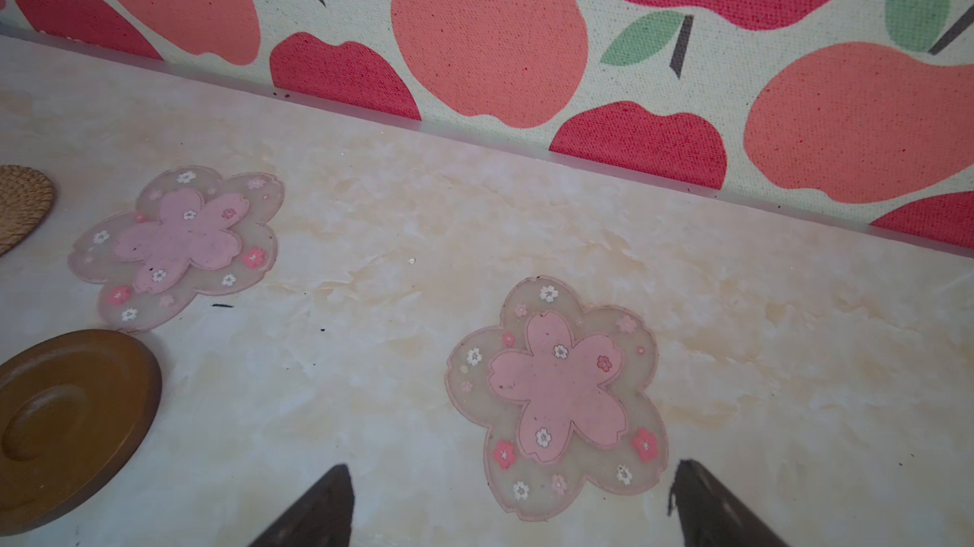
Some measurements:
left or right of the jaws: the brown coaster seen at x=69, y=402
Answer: left
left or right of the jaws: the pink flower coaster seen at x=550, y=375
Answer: right
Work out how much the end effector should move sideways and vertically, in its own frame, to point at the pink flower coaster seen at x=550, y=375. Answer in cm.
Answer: right by 2.8 centimetres, then down by 8.8 centimetres
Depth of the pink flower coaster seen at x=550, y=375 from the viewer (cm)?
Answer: about 26.5 centimetres
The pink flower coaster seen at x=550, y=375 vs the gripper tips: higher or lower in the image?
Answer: higher
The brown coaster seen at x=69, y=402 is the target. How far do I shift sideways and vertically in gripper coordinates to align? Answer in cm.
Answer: left by 27.2 centimetres, then down by 7.8 centimetres
